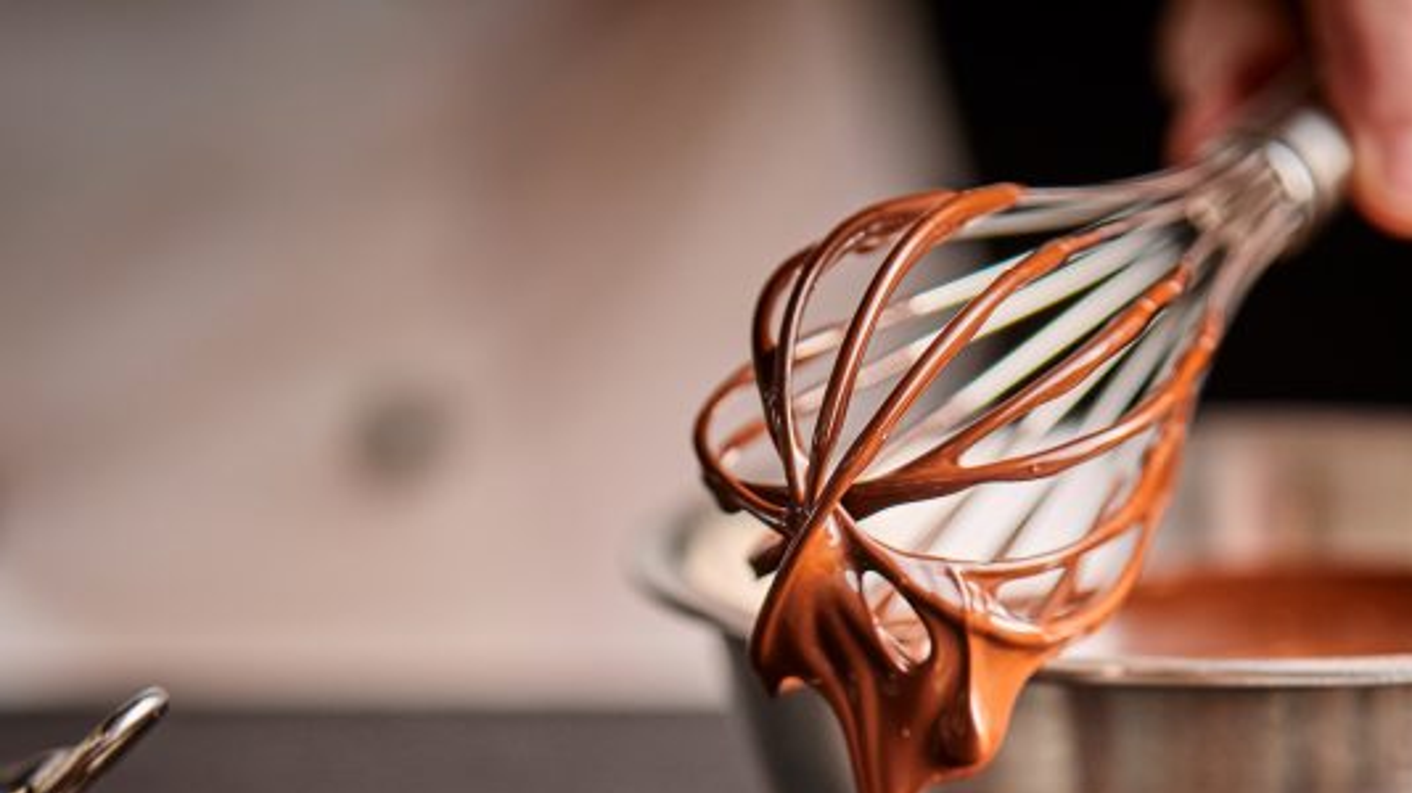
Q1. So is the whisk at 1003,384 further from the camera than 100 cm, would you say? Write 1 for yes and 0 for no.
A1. 0

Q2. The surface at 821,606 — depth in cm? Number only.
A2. 47.2

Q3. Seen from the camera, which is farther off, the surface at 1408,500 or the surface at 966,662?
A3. surface at 1408,500

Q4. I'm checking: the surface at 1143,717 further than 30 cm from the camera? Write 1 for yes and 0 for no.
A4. 1

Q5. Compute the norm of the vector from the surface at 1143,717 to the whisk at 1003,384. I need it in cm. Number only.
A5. 5.6

